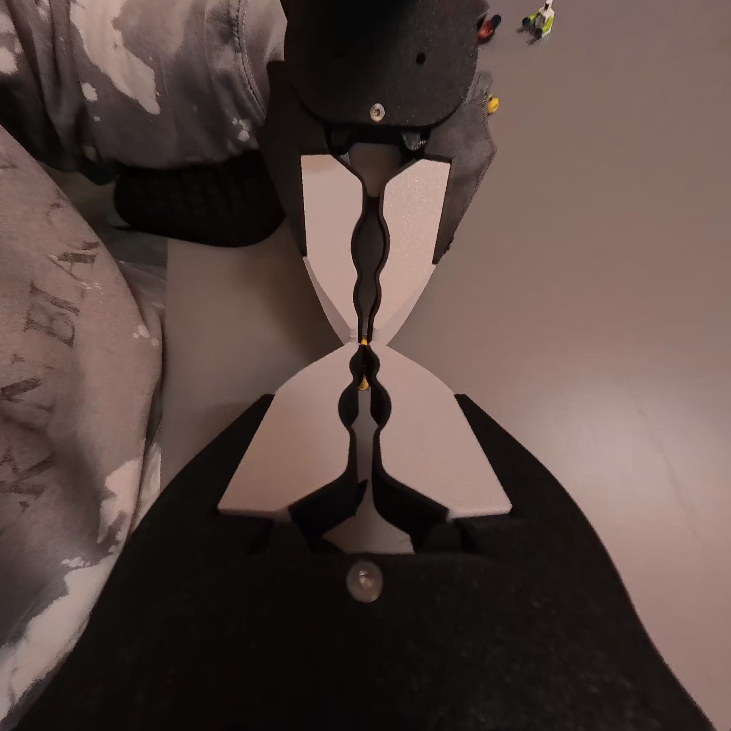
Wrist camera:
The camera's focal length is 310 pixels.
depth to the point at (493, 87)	0.26 m.
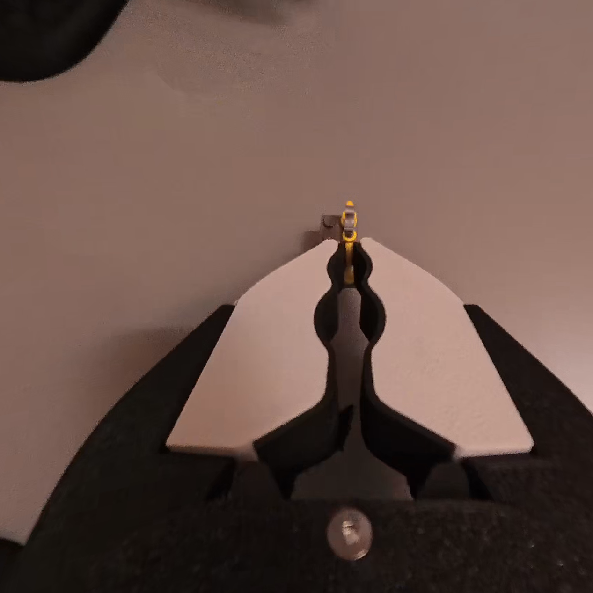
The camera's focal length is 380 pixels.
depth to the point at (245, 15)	0.22 m.
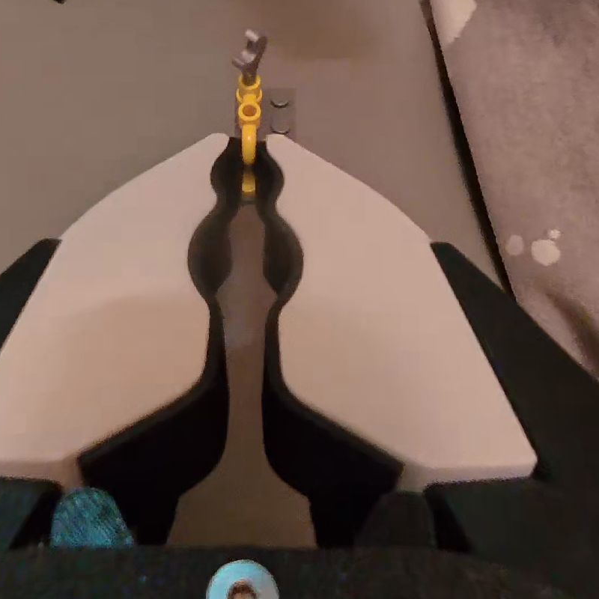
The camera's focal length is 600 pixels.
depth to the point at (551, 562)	0.06 m.
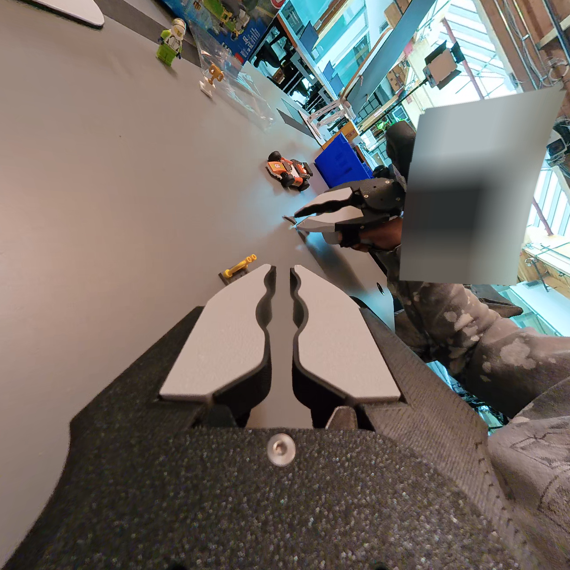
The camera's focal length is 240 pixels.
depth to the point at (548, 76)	3.40 m.
